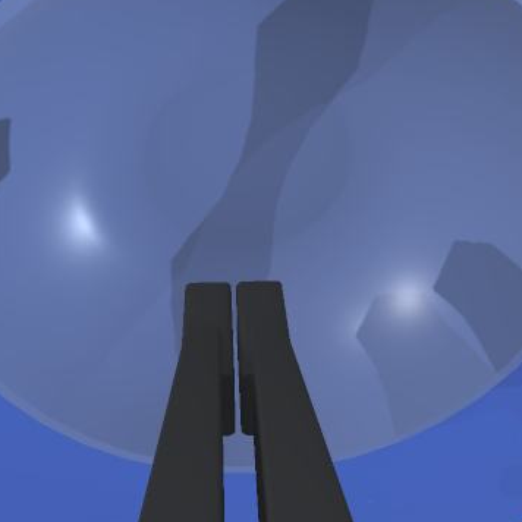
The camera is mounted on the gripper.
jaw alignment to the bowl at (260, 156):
right by 0.9 cm, up by 0.5 cm
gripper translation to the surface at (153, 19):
left by 1.7 cm, up by 4.4 cm, forward by 4.5 cm
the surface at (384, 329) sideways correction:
right by 4.4 cm
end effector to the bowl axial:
5.5 cm
